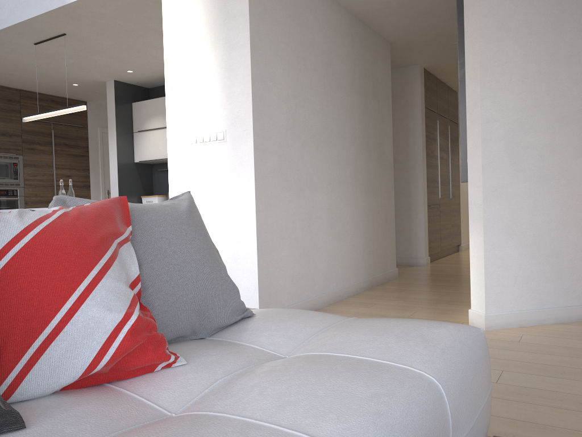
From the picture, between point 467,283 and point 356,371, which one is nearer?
point 356,371

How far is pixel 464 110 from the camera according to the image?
3.25m

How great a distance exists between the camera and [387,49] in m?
5.26

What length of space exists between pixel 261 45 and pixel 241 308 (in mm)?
2213

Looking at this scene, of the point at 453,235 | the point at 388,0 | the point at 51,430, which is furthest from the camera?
the point at 453,235

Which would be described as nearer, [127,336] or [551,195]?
[127,336]

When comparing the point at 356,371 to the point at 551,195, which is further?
the point at 551,195

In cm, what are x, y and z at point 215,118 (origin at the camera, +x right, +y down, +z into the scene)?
(-50, -66, 335)

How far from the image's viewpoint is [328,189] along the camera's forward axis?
4064mm

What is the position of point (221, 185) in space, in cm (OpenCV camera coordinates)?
(-46, -22, 334)

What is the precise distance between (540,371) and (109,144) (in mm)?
5789

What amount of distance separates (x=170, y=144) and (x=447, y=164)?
15.9 ft

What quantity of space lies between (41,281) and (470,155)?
9.03ft

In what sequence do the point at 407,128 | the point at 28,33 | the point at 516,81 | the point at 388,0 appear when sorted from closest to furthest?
the point at 516,81 < the point at 388,0 < the point at 28,33 < the point at 407,128

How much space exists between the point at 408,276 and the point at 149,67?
3862 millimetres

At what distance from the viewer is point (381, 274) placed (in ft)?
16.3

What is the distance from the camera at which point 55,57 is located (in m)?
5.49

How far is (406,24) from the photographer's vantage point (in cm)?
482

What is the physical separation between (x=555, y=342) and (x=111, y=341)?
253 cm

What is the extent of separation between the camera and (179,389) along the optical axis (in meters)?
1.05

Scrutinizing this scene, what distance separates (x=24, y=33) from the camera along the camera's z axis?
474cm

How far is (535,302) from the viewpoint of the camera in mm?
3159

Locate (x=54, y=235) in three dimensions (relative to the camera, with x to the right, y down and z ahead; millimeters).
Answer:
(-507, 36, 1083)
